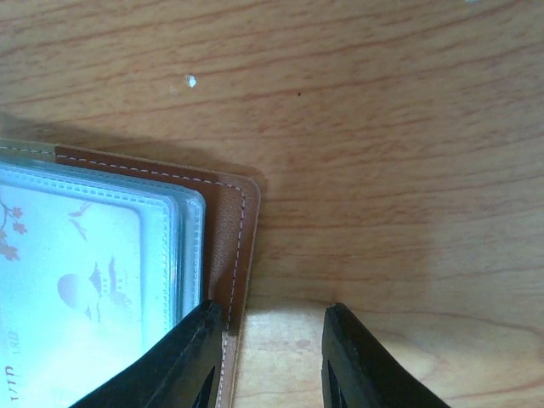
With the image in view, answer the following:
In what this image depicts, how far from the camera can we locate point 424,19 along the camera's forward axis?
0.228ft

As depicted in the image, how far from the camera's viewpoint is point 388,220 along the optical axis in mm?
84

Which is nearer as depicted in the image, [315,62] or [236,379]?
[315,62]

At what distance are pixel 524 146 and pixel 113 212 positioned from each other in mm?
102

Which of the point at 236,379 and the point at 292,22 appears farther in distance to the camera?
the point at 236,379

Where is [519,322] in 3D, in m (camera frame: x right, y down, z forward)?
(0.064, 0.031, 0.085)

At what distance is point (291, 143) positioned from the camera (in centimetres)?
8.3

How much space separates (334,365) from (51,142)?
0.100 meters

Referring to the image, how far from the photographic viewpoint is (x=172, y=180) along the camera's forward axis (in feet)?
0.302

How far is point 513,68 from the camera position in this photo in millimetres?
69

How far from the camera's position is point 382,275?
0.089 metres

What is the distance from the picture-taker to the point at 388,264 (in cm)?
8.8

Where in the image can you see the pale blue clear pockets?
(93, 272)

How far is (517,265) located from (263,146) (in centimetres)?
7.0

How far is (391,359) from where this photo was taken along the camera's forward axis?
0.061 metres

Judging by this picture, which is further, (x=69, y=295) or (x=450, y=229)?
(x=69, y=295)

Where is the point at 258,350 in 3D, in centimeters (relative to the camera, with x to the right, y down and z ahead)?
(-0.4, 4.7, 10.5)

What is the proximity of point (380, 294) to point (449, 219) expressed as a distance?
0.089 ft
